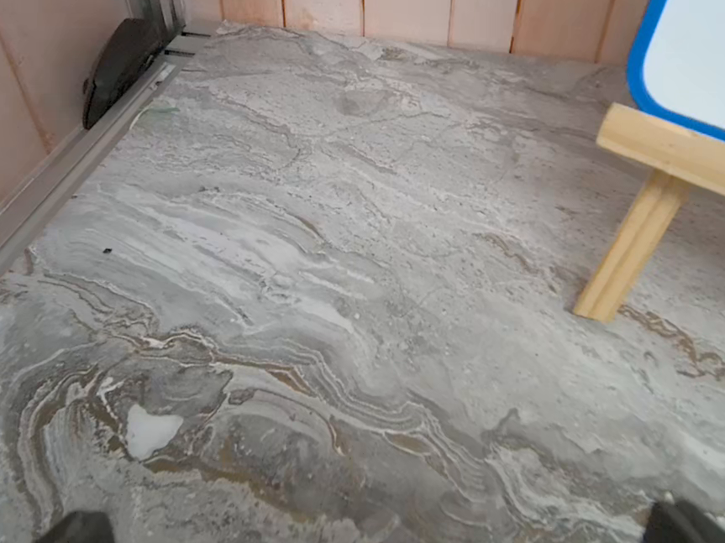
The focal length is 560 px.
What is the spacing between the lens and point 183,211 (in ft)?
0.941

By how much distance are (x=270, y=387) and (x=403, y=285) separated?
0.070 metres

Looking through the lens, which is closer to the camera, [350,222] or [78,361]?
[78,361]

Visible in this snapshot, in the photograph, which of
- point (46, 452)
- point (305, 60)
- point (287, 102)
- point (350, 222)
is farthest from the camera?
point (305, 60)

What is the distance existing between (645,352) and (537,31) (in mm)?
258

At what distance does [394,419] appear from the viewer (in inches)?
8.45

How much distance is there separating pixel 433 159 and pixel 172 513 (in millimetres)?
201

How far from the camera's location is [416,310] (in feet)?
0.802

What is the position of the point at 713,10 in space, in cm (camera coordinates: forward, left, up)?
(17.4, -11.6, 8.1)

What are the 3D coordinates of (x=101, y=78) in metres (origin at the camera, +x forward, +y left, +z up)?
(0.385, 0.181, 0.126)

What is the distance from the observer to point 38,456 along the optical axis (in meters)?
0.209

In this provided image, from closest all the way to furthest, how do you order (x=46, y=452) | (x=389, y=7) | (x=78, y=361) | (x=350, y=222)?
(x=46, y=452), (x=78, y=361), (x=350, y=222), (x=389, y=7)

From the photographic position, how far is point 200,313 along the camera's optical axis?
0.808 ft

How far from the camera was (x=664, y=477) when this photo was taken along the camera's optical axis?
199mm

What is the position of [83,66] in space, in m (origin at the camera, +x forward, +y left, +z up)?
(0.390, 0.195, 0.136)

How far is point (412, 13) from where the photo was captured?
0.414m

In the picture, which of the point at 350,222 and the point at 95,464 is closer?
the point at 95,464

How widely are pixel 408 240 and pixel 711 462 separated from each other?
0.469 feet

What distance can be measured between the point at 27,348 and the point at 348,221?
14.4cm

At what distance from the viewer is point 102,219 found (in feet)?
0.933

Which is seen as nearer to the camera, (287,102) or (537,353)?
(537,353)

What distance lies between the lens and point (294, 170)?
305 mm

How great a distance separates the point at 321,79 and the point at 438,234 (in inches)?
6.19
